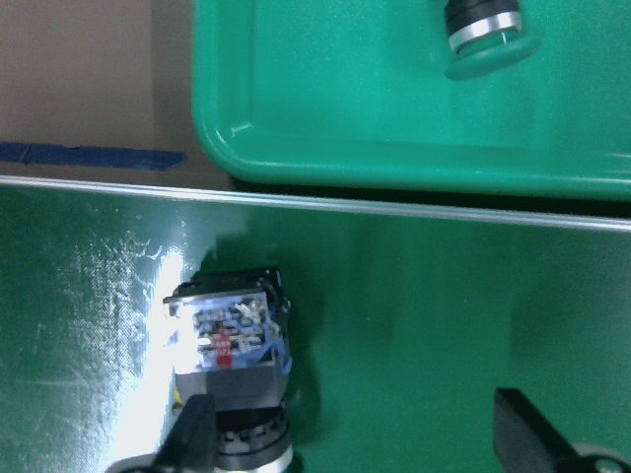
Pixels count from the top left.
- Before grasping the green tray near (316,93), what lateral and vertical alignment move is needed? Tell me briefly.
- Move 0.5 inches left and 4.7 inches up to align with the green tray near (316,93).
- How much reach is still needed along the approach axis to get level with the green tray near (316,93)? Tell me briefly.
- 2.8 inches or so.
